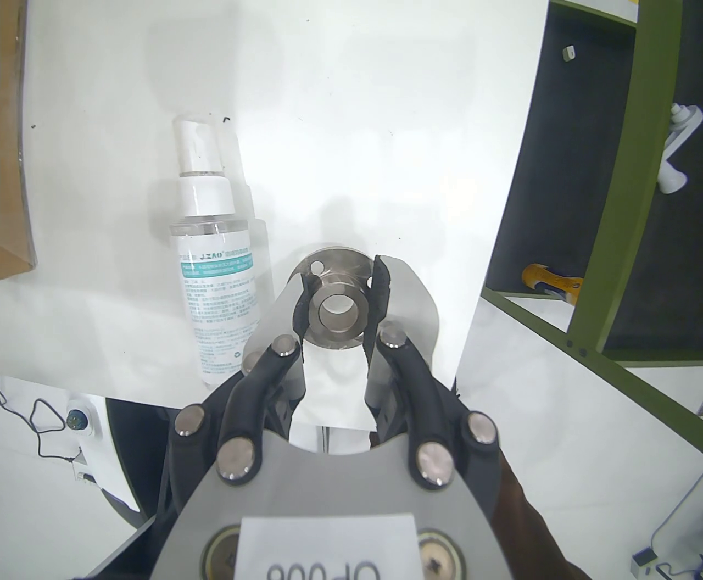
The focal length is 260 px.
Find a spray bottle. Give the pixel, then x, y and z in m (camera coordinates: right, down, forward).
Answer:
[217,258], at (-0.064, -0.013, 0.138)

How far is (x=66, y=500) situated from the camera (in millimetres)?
1109

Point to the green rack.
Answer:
(641, 137)

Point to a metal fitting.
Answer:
(330, 269)

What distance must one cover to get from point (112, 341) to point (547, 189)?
83.8cm

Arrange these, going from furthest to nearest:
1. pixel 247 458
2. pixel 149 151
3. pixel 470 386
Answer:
pixel 470 386 > pixel 149 151 > pixel 247 458

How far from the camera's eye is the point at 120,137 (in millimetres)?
144

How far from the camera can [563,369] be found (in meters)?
0.95

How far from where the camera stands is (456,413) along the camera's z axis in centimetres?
7.2

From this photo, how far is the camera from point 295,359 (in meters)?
0.08

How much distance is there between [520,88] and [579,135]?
2.257 ft

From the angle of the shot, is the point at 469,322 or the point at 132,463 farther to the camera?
the point at 132,463

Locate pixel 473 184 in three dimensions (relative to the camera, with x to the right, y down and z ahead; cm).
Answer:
(7.7, -5.7, 14.7)

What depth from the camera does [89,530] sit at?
119.3 cm

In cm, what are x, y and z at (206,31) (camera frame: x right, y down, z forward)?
(-7.0, -13.3, 12.8)

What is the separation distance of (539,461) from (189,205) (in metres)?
1.55

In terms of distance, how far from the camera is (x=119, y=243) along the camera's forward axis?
0.16 metres

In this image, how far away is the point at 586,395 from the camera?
0.98 m

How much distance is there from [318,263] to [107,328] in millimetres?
166

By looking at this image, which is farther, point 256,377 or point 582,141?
point 582,141
